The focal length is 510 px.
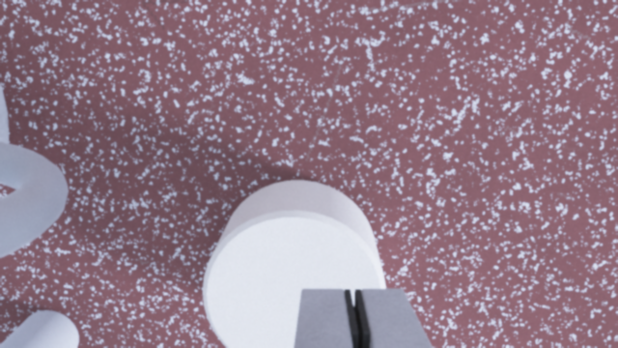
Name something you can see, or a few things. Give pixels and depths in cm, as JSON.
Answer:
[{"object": "cylinder", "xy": [285, 260], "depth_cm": 12.5}]

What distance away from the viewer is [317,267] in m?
0.126

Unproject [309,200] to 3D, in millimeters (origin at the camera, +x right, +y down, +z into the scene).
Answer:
(0, 7, 131)

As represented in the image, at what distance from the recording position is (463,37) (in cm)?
13.8

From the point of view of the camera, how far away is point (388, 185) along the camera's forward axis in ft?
0.490

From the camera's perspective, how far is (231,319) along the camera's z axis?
0.130 metres

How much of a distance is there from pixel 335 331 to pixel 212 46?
87mm

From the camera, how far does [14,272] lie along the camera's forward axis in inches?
6.29

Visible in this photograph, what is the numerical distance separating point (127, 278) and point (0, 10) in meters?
0.084

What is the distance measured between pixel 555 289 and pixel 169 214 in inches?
4.70

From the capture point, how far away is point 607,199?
14.9 centimetres

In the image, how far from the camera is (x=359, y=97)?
143 millimetres

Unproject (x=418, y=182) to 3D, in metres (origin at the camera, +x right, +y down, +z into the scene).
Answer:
(0.032, 0.002, 0.149)

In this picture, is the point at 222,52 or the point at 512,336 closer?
the point at 222,52

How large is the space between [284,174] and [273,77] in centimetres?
2.8

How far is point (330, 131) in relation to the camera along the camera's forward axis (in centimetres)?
14.6

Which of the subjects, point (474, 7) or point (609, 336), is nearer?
point (474, 7)
